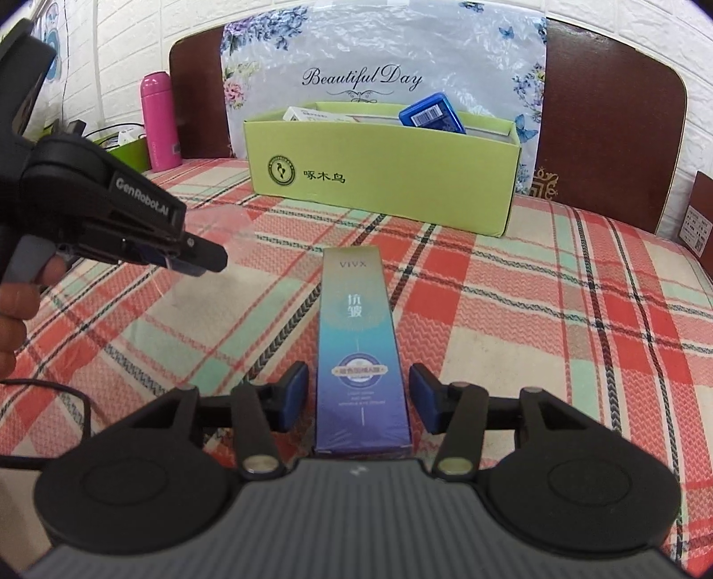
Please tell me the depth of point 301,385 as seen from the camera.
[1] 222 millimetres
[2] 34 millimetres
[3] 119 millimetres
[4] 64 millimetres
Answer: 3
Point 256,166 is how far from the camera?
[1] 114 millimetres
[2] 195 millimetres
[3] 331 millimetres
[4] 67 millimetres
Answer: 3
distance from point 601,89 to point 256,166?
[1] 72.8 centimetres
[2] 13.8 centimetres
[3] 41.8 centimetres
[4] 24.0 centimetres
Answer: 3
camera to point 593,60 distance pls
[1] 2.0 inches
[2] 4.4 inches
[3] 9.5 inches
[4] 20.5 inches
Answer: 3
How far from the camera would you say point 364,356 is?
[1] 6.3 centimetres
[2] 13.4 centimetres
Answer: 2
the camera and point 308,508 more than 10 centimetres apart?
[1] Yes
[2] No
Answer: 2
